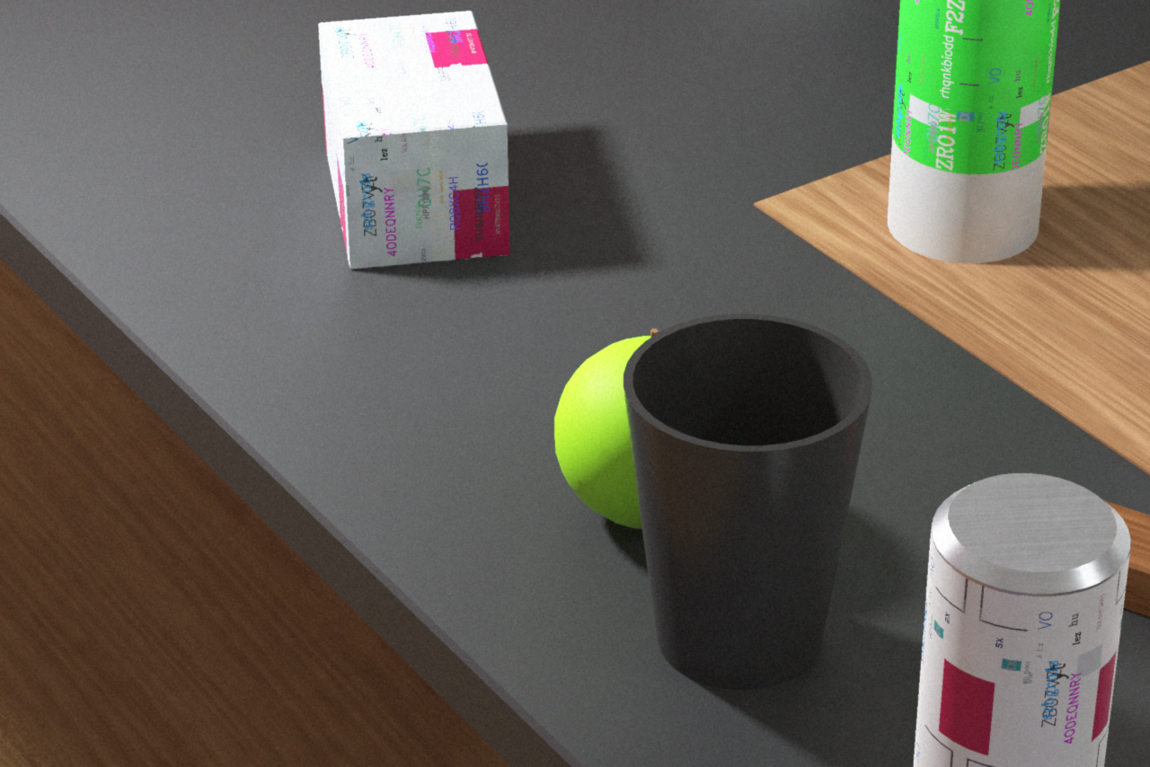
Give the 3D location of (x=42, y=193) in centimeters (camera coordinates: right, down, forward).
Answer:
(-21.8, -7.8, 121.6)

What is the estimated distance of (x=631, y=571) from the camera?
1001 millimetres

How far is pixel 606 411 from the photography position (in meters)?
0.987

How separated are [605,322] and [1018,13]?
193mm

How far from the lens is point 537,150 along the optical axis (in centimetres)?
124.4

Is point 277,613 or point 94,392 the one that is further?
point 94,392

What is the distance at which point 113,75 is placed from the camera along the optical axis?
4.271 ft

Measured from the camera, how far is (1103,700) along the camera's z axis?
81.1cm

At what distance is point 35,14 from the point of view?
1352 mm

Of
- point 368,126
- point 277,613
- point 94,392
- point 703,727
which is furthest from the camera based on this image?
point 94,392

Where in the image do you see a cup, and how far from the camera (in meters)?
(744, 505), 0.898 meters

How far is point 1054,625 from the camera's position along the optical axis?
78.4cm

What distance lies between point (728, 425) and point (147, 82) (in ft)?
1.425

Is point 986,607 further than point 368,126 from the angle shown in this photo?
No

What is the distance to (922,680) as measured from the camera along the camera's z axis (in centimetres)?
82.5

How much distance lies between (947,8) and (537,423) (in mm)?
219

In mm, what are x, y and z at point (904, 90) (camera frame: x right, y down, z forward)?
(126, -113, 1143)

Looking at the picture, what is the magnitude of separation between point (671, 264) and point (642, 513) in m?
0.251
